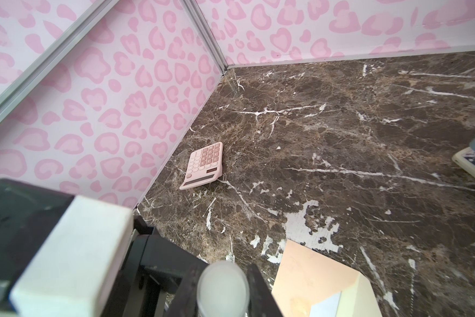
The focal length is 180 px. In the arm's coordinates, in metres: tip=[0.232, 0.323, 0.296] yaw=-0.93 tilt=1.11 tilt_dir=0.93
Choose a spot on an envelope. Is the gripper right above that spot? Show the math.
Envelope: at (318, 287)
Spot straight below the gripper: (220, 259)
Gap right in the image ≈ 0.015 m
Gap up in the image ≈ -0.019 m
Image right, in the arm's axes = (cos(yaw), sin(yaw)) = (cos(-0.93), sin(-0.93)) = (0.598, -0.802)
Image up, in the arm's axes = (-sin(yaw), cos(yaw)) = (0.802, 0.598)
Move = gap right · image right + gap up · image up = 0.015 · (0.598, -0.802) + (-0.019) · (0.802, 0.598) = (-0.006, -0.023) m
Target = tip + move = (0.232, 0.323) + (-0.006, -0.023) = (0.226, 0.300) m
Length of the move = √((-0.006)² + (-0.023)²) = 0.024 m
Lined up (within 0.02 m)? 0.024 ≥ 0.02, so no
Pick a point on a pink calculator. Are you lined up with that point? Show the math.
Pink calculator: at (204, 165)
Spot straight below the gripper: (220, 259)
Gap right in the image ≈ -0.212 m
Gap up in the image ≈ 0.251 m
Image right, in the arm's axes = (cos(yaw), sin(yaw)) = (cos(-0.93), sin(-0.93)) = (0.598, -0.802)
Image up, in the arm's axes = (-sin(yaw), cos(yaw)) = (0.802, 0.598)
Move = gap right · image right + gap up · image up = -0.212 · (0.598, -0.802) + 0.251 · (0.802, 0.598) = (0.075, 0.320) m
Target = tip + move = (0.232, 0.323) + (0.075, 0.320) = (0.307, 0.643) m
Length of the move = √(0.075² + 0.320²) = 0.329 m
Lined up (within 0.02 m)? 0.329 ≥ 0.02, so no
